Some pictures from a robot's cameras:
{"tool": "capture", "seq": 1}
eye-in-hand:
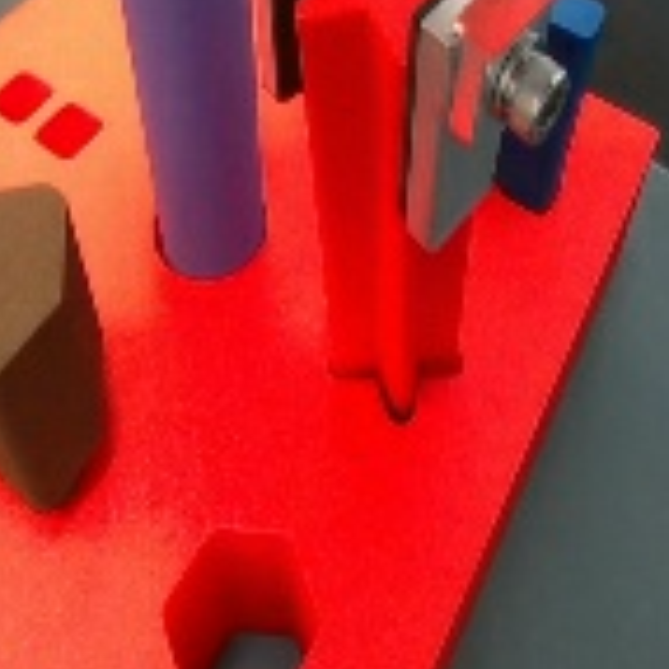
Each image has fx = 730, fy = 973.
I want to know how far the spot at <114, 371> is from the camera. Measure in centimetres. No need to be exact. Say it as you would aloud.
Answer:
twenty centimetres
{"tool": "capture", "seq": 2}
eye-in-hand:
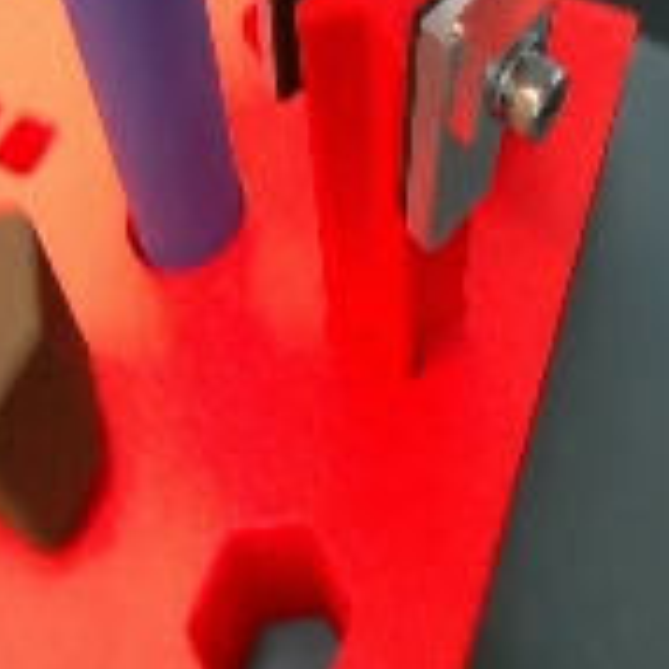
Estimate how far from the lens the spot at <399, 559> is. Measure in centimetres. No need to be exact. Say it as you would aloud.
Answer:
sixteen centimetres
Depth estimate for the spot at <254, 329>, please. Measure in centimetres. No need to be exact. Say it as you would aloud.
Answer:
nineteen centimetres
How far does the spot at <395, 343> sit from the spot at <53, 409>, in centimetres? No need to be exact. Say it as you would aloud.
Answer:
eight centimetres
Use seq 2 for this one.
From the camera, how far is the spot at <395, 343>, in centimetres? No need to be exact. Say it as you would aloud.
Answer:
eighteen centimetres
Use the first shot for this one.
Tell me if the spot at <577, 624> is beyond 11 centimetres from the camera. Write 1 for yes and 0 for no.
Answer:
1
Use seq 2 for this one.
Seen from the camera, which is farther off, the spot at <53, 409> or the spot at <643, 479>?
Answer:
the spot at <643, 479>
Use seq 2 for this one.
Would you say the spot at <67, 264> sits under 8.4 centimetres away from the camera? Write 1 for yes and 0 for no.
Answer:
0
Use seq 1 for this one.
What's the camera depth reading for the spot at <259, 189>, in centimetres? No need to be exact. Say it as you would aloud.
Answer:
twenty-one centimetres
